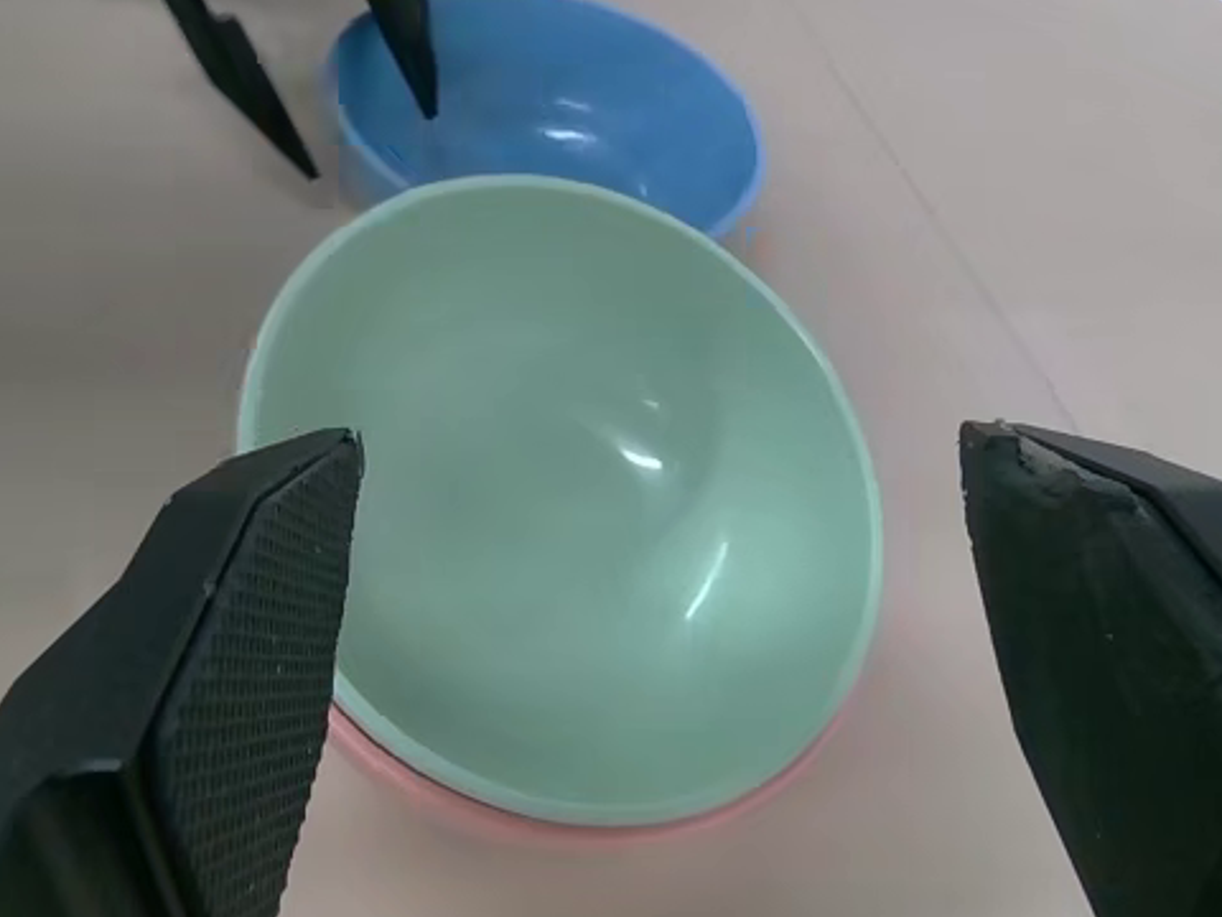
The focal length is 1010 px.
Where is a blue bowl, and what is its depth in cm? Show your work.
Pixel: (563, 87)
Endpoints: (332, 85), (751, 121)
Size in pixels = sqrt((751 - 332)^2 + (121 - 85)^2) = 421 px
Actual size: about 13.5 cm
Distance = focal length * actual size / size in pixels = 1010 * 13.5 / 421 = 32.4 cm
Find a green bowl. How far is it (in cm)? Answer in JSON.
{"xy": [619, 564], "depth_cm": 24.9}
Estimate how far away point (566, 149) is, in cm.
35.9
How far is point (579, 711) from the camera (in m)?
0.21
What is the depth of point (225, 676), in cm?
6.6
